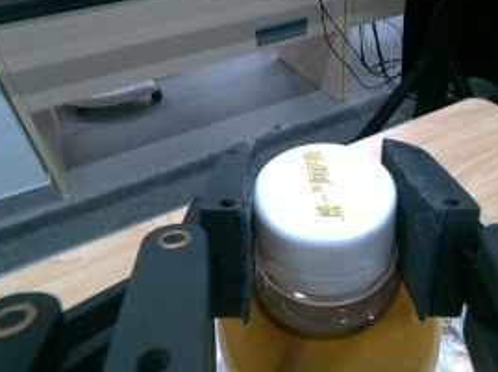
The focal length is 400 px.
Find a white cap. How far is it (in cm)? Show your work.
Location: (324, 195)
Endpoints: (256, 220), (393, 220)
Apparent size = 393 - 256 = 137 px
Actual size ≈ 2.8 cm
Distance = focal length * actual size / apparent size = 400 * 2.8 / 137 = 8.2 cm
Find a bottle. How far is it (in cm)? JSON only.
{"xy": [334, 317], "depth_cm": 8.2}
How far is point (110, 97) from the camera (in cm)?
176.2
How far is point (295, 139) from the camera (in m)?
1.61
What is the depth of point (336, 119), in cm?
170.2
